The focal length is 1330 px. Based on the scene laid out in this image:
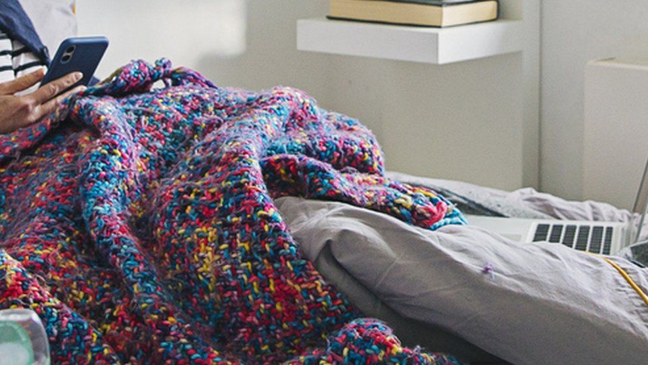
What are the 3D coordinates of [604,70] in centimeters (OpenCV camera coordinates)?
(55, -22, 260)

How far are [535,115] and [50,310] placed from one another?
1677 mm

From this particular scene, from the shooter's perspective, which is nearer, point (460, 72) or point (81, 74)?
point (81, 74)

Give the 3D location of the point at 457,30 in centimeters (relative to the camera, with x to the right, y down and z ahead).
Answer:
(27, -31, 267)

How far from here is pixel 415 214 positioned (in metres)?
1.57

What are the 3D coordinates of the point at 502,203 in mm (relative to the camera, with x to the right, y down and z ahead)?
(286, 34, 2136)

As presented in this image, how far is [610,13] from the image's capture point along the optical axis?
270cm

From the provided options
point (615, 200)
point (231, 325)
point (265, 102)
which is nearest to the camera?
point (231, 325)

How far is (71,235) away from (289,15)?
5.39ft

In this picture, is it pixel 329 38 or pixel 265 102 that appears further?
pixel 329 38

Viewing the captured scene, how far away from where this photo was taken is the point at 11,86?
188 cm

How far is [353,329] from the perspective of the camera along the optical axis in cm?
134

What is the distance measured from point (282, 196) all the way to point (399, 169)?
1552mm

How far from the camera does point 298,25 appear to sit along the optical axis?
2.89 metres

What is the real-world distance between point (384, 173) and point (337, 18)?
118 centimetres

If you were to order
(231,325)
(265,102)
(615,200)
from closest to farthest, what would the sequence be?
(231,325), (265,102), (615,200)

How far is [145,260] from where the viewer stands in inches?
58.2

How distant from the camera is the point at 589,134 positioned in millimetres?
2647

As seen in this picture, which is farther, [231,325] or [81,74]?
[81,74]

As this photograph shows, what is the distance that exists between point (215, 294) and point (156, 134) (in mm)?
354

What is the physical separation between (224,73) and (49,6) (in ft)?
2.03

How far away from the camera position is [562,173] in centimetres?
286

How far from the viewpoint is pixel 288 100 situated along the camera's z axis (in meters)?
1.75
